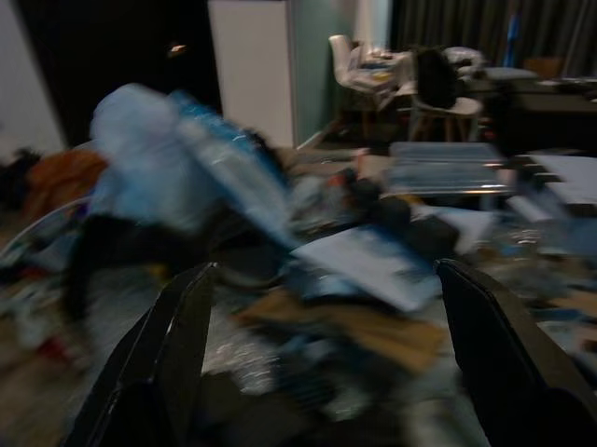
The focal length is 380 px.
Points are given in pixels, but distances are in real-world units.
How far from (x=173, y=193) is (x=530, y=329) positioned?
32.3 centimetres

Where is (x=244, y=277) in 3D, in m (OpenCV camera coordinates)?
(-0.047, 0.052, 0.331)

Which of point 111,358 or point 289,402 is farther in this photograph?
point 289,402

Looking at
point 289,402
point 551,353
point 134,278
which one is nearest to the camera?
point 551,353

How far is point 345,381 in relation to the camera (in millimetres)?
242

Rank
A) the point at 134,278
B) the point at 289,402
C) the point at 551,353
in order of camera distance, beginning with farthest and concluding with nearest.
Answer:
1. the point at 134,278
2. the point at 289,402
3. the point at 551,353

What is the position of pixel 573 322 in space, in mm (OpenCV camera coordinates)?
(212, 80, 292)

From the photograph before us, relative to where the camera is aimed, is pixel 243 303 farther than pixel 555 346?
Yes

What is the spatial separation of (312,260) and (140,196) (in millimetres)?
171

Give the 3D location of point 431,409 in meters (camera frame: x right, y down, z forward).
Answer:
(0.077, 0.111, 0.219)

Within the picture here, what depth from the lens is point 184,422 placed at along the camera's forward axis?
75 millimetres

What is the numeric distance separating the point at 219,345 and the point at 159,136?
0.688ft

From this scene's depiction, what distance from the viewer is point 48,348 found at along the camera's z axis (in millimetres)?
327

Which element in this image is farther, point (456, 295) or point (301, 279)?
point (301, 279)

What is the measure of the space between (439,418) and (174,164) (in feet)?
0.964

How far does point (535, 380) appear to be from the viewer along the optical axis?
0.066 m

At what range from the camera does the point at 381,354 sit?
0.246 meters

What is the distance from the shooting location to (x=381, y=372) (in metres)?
0.240

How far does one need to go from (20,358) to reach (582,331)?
451mm

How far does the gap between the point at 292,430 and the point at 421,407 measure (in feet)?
0.249

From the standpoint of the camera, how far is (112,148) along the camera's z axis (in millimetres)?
364

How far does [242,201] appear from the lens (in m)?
0.338

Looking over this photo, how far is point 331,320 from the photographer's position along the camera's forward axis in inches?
10.82
